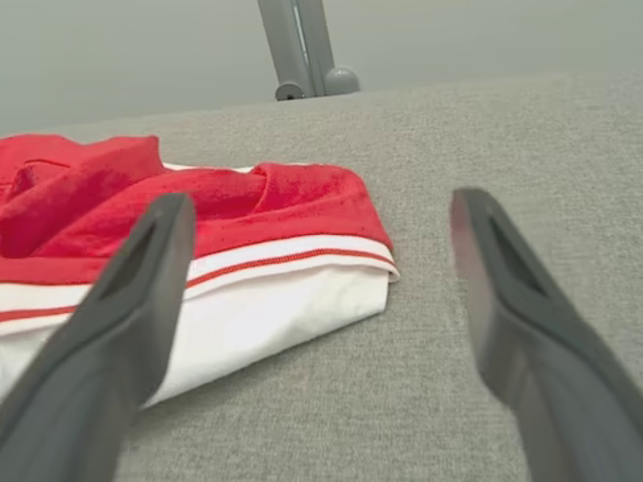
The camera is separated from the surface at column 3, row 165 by 326 millimetres.
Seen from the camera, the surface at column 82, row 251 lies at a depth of 256 millimetres.
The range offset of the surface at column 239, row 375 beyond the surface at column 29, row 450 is 178 millimetres.
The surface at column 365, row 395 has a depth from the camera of 231 millimetres.
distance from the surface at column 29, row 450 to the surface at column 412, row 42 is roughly 715 millimetres
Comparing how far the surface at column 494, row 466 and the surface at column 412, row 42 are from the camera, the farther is the surface at column 412, row 42.
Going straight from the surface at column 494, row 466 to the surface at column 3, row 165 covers 268 millimetres.
